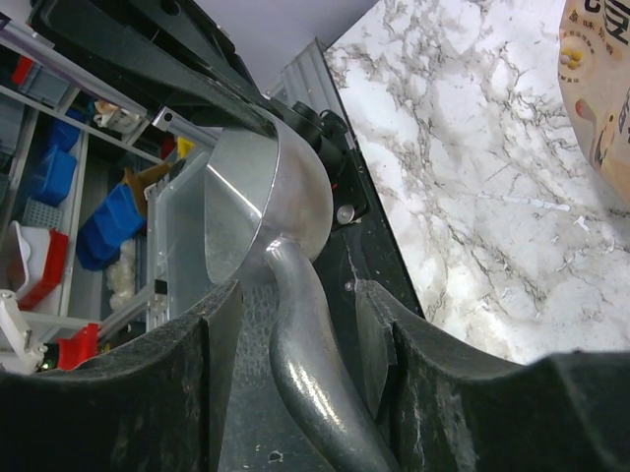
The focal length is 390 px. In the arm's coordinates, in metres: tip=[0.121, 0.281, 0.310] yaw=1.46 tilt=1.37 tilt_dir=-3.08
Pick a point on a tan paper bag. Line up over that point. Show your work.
Tan paper bag: pixel (594, 64)
Where the gripper would land: (299, 285)
Gap right in the image ≈ 0.124 m
Gap up in the image ≈ 0.173 m
Image right, in the arm's axes = (cos(yaw), sin(yaw)) = (cos(1.46), sin(1.46)) = (0.111, 0.994)
Image up, in the arm's axes = (-sin(yaw), cos(yaw)) = (-0.994, 0.111)
Move = gap right × image right + gap up × image up = 0.124 × (0.111, 0.994) + 0.173 × (-0.994, 0.111) = (-0.158, 0.142) m
New position = tip + move = (0.121, 0.281) + (-0.158, 0.142) = (-0.037, 0.423) m
Distance to move = √((-0.158)² + 0.142²) = 0.212 m
Lined up to begin with (within 0.02 m)? 0.212 ≥ 0.02, so no
